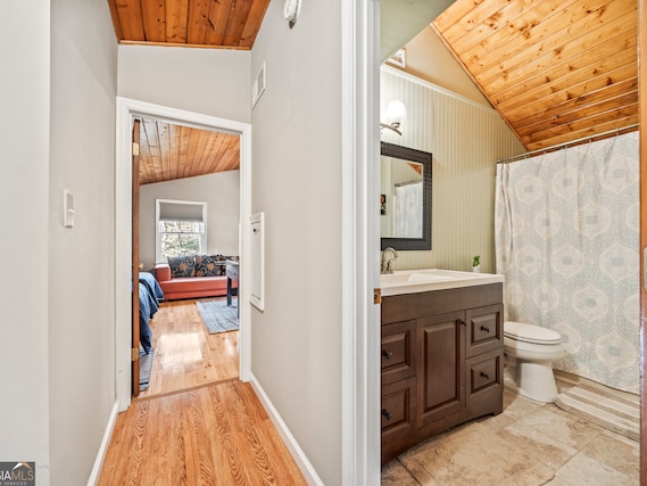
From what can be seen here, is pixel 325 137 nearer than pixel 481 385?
Yes

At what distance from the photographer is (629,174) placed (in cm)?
211

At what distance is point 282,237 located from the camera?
1692mm

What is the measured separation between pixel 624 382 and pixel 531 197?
1537mm

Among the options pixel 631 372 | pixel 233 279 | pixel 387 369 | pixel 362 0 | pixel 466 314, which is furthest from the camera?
pixel 233 279

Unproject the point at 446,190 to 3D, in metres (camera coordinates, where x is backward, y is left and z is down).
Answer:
(-2.59, -1.07, -0.46)

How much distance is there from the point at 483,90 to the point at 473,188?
99 cm

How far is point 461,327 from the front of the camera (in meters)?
1.63

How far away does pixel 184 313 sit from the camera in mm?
4497

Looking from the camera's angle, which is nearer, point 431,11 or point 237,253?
point 431,11

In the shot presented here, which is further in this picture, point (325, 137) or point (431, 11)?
point (431, 11)

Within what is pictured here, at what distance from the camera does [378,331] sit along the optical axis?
1089mm

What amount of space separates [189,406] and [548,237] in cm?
310

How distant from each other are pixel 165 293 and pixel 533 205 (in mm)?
5472

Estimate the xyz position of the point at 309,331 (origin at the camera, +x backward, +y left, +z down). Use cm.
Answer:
(-138, 6, 41)

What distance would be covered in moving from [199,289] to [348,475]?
505 centimetres

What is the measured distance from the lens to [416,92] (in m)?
2.49

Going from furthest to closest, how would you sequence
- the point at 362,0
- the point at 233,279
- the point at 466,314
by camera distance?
the point at 233,279 → the point at 466,314 → the point at 362,0

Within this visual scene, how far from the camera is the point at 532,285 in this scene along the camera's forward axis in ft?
8.63

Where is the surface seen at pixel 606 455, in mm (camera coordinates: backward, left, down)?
(-1514, -1457, 1094)

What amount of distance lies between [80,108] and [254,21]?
137 cm

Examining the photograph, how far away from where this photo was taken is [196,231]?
671cm

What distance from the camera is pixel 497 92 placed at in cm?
285
